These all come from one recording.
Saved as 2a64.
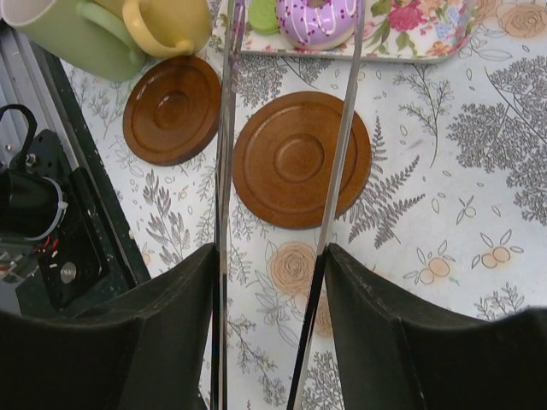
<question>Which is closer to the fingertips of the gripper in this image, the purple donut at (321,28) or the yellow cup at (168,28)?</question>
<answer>The purple donut.</answer>
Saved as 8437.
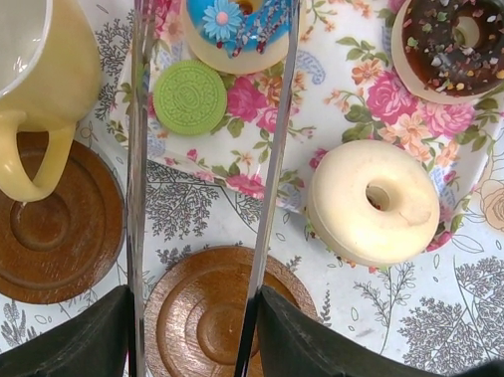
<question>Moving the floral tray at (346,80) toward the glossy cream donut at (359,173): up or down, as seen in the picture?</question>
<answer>Down.</answer>
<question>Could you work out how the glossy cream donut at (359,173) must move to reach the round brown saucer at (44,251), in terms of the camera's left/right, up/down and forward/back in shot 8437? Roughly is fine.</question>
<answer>18 cm left; 4 cm down; 5 cm forward.</answer>
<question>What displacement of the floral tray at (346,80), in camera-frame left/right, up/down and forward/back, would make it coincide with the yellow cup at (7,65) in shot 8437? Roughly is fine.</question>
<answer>19 cm left; 0 cm up; 2 cm back.</answer>
